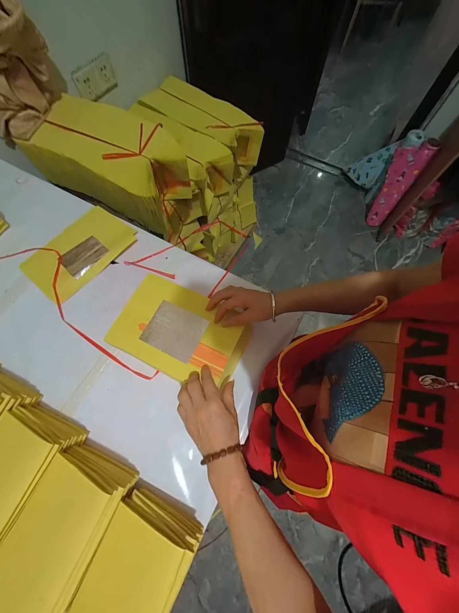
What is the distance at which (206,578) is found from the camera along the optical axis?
3.388ft

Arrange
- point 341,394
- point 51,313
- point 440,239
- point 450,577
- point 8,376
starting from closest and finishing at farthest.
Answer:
point 450,577, point 341,394, point 8,376, point 51,313, point 440,239

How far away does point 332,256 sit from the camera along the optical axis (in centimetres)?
167.7

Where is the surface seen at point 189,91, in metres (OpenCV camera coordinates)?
(-0.171, -0.911, 0.989)

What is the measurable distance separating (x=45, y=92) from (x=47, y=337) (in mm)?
728

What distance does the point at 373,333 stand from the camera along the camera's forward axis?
218 millimetres

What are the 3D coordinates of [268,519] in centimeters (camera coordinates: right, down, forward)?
(4.5, 24.9, 27.3)

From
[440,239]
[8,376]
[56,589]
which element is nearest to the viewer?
[56,589]

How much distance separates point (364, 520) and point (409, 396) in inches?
3.63

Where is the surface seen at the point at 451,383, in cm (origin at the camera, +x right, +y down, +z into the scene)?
(14.9, 5.1, 15.6)

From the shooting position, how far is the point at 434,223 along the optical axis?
1.604 metres

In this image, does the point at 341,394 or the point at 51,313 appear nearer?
the point at 341,394

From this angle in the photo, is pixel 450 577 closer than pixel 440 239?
Yes

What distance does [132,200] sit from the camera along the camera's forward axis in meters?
0.649

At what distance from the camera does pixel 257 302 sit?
1.359ft

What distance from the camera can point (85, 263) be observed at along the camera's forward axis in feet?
1.797

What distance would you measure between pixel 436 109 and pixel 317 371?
6.661ft

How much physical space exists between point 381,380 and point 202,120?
1.278 m

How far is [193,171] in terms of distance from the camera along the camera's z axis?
83.8 cm

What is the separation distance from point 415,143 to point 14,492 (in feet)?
7.473

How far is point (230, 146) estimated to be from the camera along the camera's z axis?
94.5cm

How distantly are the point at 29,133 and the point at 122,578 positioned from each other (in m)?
1.036

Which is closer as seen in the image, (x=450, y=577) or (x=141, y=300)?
(x=450, y=577)
